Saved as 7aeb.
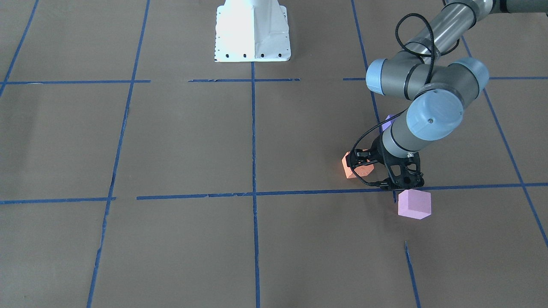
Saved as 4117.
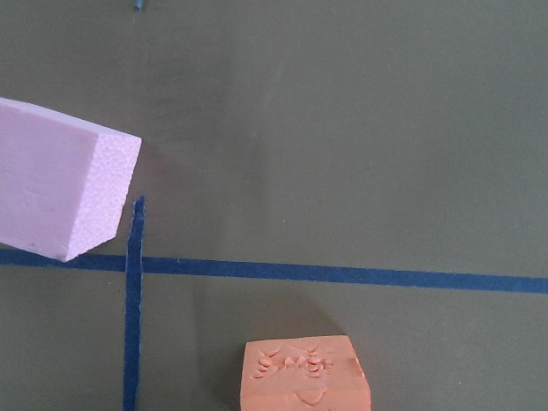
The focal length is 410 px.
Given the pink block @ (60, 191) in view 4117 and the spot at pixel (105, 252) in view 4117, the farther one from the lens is the spot at pixel (105, 252) in view 4117.
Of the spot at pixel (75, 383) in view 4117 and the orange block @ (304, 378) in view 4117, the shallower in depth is the orange block @ (304, 378) in view 4117.
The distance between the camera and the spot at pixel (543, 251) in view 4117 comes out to 246 mm.
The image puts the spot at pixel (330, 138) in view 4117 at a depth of 236 mm.
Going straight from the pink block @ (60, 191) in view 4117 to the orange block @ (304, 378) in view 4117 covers 144 mm.
